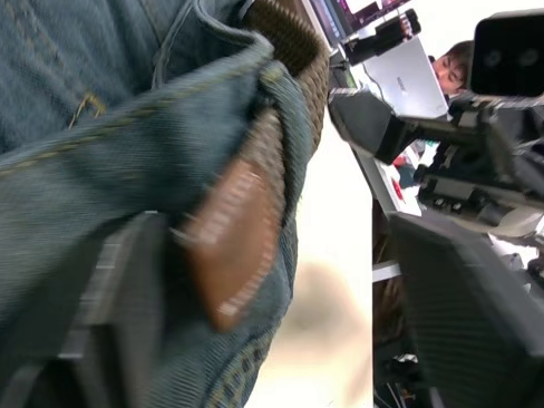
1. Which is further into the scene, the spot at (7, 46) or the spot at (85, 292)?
The spot at (7, 46) is farther.
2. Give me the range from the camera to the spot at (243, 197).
It's 9.3 cm away.
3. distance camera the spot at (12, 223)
It's about 7.4 cm away.
